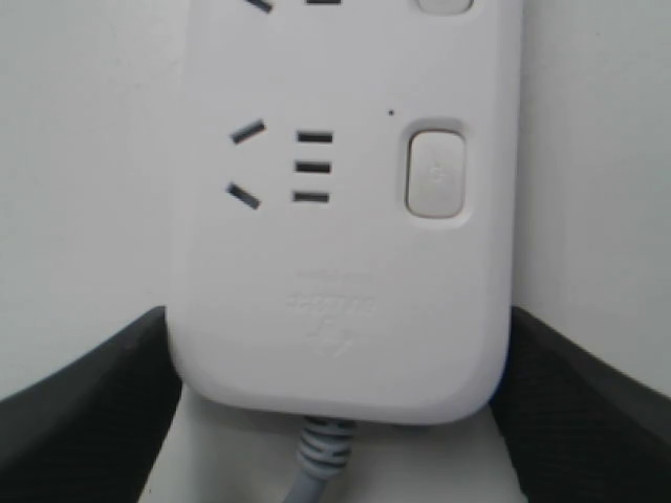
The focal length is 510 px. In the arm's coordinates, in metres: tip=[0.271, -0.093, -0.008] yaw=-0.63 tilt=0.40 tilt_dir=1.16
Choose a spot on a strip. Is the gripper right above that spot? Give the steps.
Strip: pixel (336, 262)
Where the gripper would land: (340, 365)
Gap right in the picture ≈ 0.000 m
Gap up in the picture ≈ 0.025 m
Picture right, in the arm's axes = (cos(yaw), sin(yaw)) = (cos(-0.63), sin(-0.63)) = (0.808, -0.589)
Picture up, in the arm's axes = (-sin(yaw), cos(yaw)) = (0.589, 0.808)
Move = gap right × picture right + gap up × picture up = 0.000 × (0.808, -0.589) + 0.025 × (0.589, 0.808) = (0.015, 0.020) m
Target = tip + move = (0.271, -0.093) + (0.015, 0.020) = (0.286, -0.073) m
Distance to move = √(0.015² + 0.020²) = 0.025 m
Lined up (within 0.02 m)? 0.025 ≥ 0.02, so no
